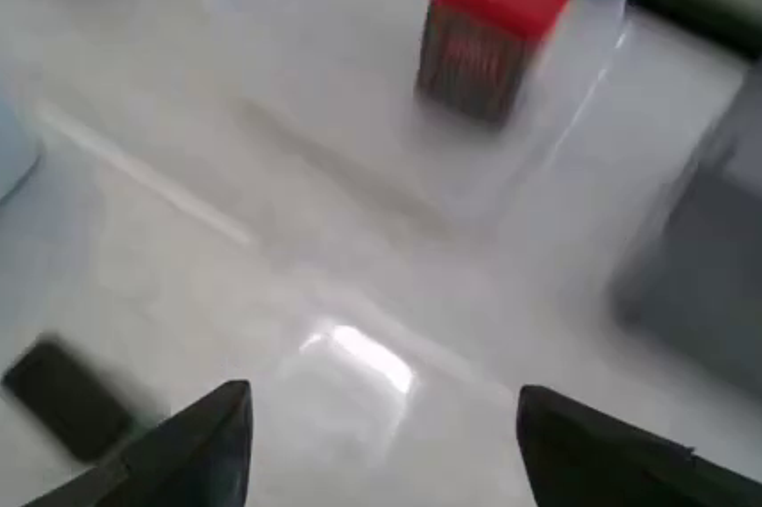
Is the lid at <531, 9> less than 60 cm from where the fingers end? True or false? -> True.
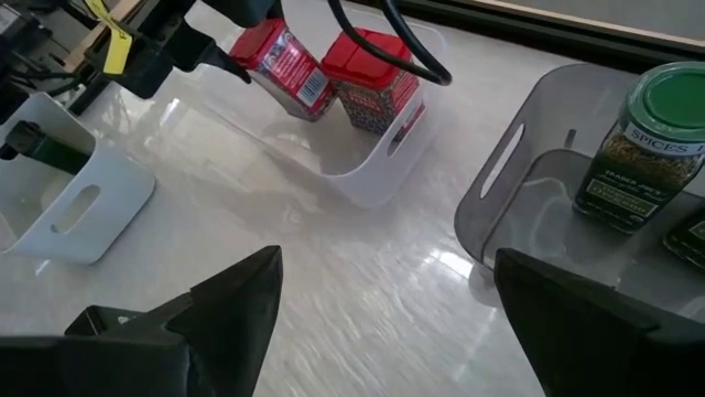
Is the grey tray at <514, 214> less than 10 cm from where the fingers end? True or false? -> False.
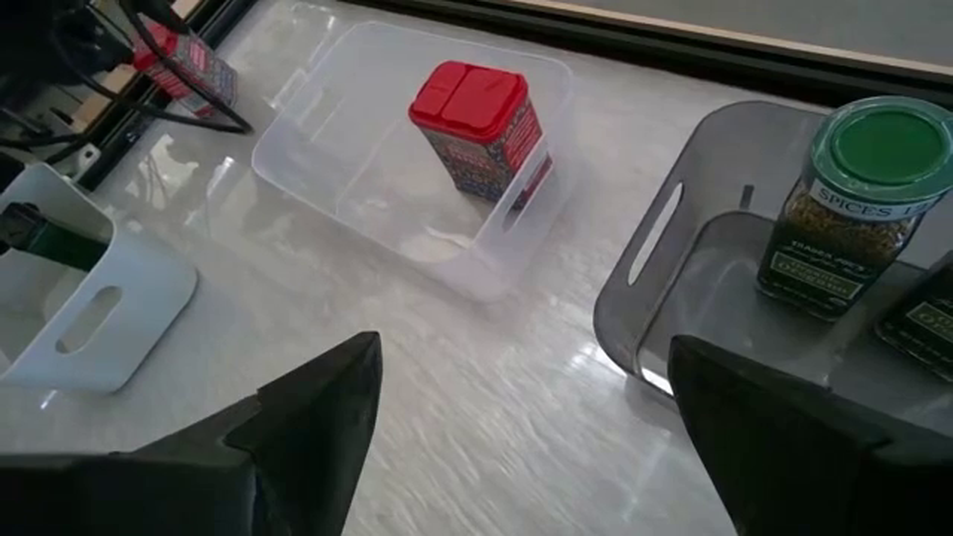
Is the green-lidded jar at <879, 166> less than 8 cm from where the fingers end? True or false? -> False.
